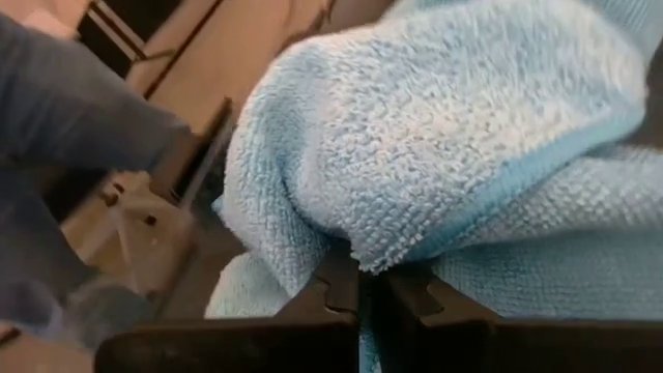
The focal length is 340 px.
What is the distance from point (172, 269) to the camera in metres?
0.240

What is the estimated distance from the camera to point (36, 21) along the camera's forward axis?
2.755 feet

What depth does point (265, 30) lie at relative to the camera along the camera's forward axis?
1.751 m

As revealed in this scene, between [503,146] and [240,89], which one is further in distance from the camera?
[240,89]

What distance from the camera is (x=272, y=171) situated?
10.0 centimetres

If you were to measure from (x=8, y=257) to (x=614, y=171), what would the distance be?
837 millimetres

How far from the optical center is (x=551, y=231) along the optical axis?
0.253 feet

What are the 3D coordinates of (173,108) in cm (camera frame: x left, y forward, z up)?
(80.5, 169.0, 41.2)

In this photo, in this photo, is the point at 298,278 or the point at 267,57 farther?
the point at 267,57

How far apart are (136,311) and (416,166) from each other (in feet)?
3.646

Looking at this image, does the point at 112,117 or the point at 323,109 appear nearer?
the point at 323,109

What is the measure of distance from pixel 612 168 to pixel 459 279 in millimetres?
43

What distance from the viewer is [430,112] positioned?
8.2 centimetres

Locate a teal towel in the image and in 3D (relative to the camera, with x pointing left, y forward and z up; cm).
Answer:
(435,135), at (-2.5, 8.0, 1.3)

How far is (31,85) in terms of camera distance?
530mm

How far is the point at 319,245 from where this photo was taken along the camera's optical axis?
99 mm

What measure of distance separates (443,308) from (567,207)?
3.8 cm

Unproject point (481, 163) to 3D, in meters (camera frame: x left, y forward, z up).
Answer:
(-0.033, 0.075, 0.006)
